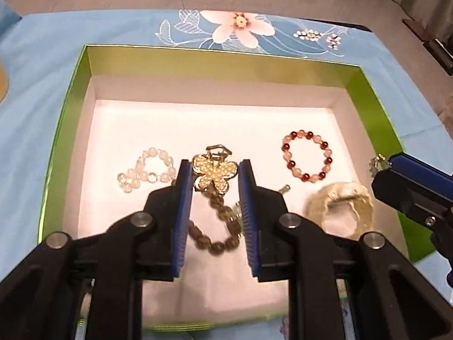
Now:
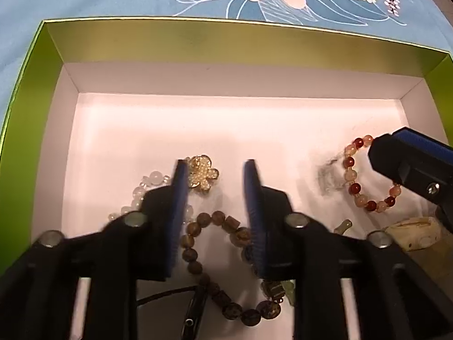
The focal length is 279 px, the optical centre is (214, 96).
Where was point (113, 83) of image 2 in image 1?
[122, 92]
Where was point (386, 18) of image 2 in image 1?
[325, 52]
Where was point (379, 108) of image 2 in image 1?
[314, 113]
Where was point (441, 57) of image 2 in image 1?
[354, 71]
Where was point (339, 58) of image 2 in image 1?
[270, 73]
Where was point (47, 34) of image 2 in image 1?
[87, 54]
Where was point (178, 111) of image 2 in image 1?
[165, 112]
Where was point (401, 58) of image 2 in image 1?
[318, 72]
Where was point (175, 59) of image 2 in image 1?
[165, 74]
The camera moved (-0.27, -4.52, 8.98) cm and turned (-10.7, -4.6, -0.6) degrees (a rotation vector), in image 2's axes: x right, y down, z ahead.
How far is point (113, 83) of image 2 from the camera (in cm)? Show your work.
Match in image 1: (122, 92)
Lens distortion: too large to triangulate
Depth by eye ~ 16.9 cm
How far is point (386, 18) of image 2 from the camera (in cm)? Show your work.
Match in image 1: (325, 52)
Lens distortion: too large to triangulate
Depth by eye ~ 27.9 cm
